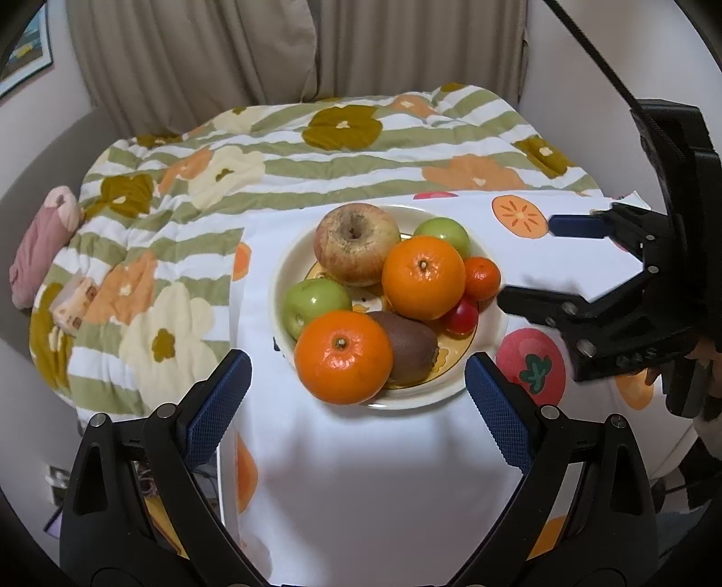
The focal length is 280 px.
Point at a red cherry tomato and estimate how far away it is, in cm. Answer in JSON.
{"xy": [461, 316], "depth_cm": 20.1}
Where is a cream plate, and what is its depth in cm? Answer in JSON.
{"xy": [468, 370], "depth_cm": 10.8}
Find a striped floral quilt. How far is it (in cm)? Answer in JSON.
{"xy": [271, 149], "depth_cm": 74.9}
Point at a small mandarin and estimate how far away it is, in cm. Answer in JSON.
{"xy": [482, 277], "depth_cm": 20.0}
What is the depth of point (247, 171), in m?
0.685
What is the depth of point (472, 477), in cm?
15.1
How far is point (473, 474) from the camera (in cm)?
15.2
